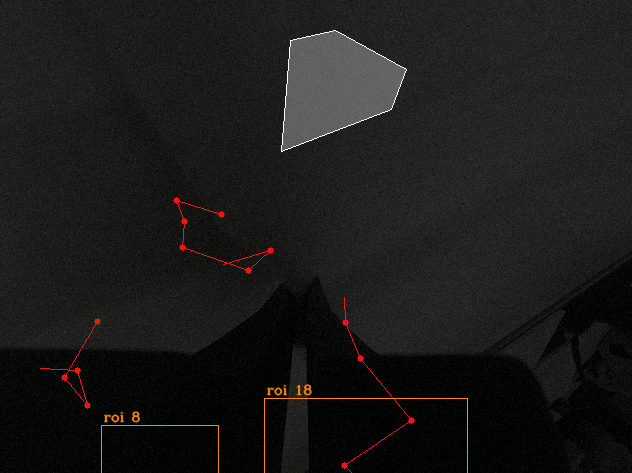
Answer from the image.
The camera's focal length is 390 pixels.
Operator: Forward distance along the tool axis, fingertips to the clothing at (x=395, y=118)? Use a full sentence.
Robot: In the pointing direction, the distance still to close between the jaws and the clothing at (x=395, y=118) is 0.049 m.
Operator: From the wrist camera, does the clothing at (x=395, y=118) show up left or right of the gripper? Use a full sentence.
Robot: Relative to the end effector, the clothing at (x=395, y=118) falls on the right.
